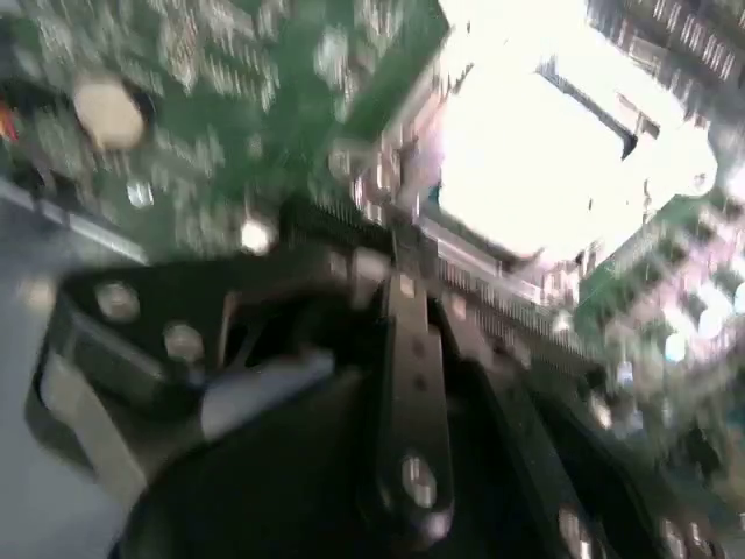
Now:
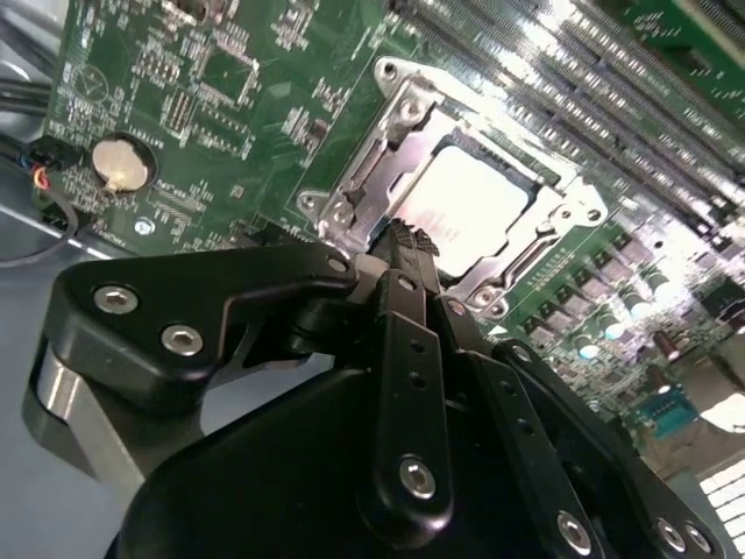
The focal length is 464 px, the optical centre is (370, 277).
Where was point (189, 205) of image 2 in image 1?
[194, 169]
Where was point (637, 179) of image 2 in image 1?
out of view
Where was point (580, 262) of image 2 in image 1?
[674, 239]
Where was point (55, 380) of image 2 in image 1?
on the gripper
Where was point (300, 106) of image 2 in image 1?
[339, 36]
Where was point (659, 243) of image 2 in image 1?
out of view
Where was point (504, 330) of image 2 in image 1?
[572, 325]
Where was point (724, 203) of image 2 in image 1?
out of view
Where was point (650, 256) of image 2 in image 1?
out of view
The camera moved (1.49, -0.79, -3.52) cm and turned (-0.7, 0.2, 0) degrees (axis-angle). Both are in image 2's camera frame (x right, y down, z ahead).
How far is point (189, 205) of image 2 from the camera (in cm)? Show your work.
In image 1: (194, 169)
Lens distortion: small
Corrected for the turn = (194, 169) rotated by (0.7, -0.2, 0) degrees = (192, 163)
Shift in y = 163 - 205 = -42 px
Pixels from centre = 163 - 277 = -114 px
Depth = (focal length * move down - pixels from centre * move ahead) / shift = (464 * (-0.79) - (-114) * (-3.52)) / (-42) = (-366.56 - 401.28) / (-42) = -767.84 / (-42) = 18.3 cm
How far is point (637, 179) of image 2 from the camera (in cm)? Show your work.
In image 1: out of view, so can't triangulate
Estimated depth: about 16.5 cm
